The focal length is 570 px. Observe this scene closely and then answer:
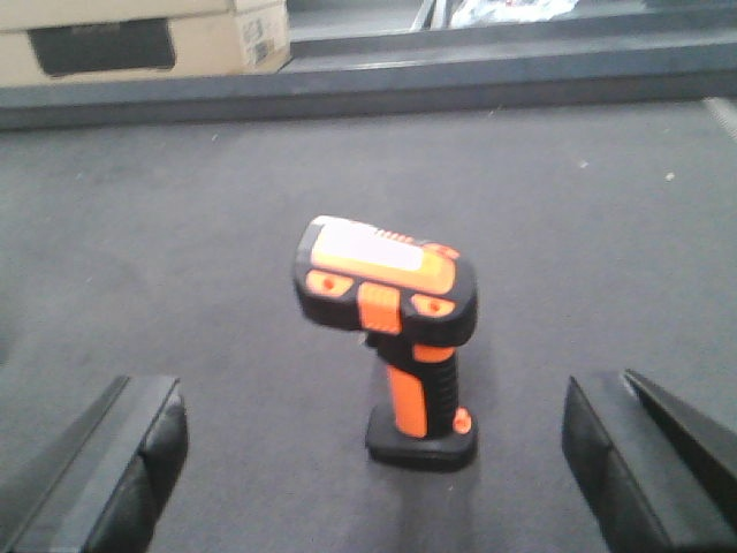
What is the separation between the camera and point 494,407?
1.426 ft

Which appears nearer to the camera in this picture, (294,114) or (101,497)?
(101,497)

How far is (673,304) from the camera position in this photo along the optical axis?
1.629 ft

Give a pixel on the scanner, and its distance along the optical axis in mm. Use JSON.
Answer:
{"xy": [392, 322], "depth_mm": 304}

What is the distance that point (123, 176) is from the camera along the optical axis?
0.82m

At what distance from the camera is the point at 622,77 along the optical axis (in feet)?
2.61

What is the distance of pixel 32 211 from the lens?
0.77 m

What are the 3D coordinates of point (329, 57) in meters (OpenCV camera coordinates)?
(-0.071, -0.374, 1.065)

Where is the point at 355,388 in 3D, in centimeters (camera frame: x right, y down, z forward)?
(-1.0, 10.7, 46.5)

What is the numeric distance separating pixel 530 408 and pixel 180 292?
36.4cm

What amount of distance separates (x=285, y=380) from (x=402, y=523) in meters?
0.16

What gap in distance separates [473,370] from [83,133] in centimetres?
80.8

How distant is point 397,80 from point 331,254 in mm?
600

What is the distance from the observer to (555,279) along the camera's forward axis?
1.775ft

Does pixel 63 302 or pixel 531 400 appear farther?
pixel 63 302

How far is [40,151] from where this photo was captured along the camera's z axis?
92.3cm

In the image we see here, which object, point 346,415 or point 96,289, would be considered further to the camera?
point 96,289

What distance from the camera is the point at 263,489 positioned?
1.329 feet
